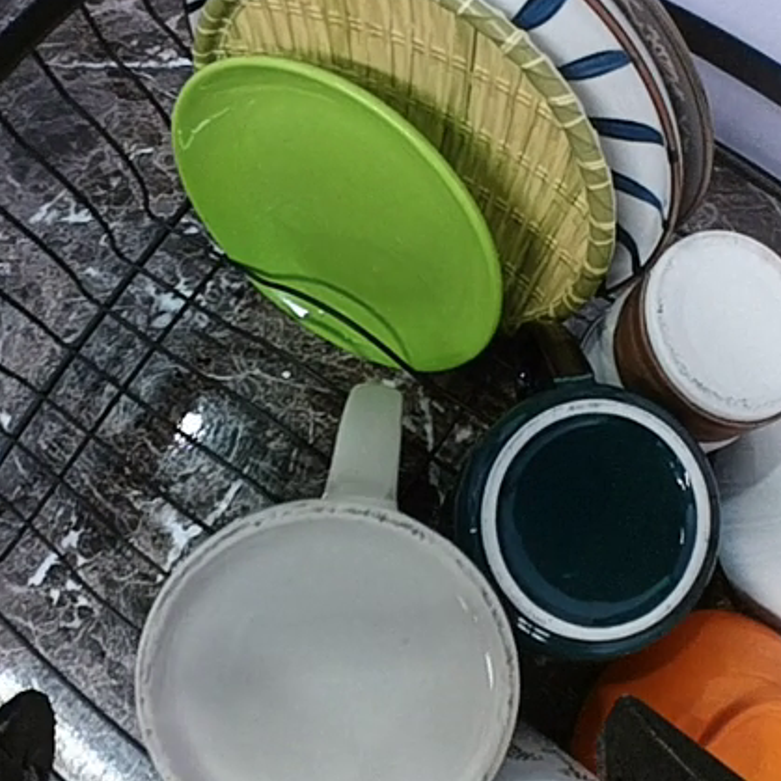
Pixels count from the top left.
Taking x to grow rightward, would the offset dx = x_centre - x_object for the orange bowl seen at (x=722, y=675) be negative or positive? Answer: negative
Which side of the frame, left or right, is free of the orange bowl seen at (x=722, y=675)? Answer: left
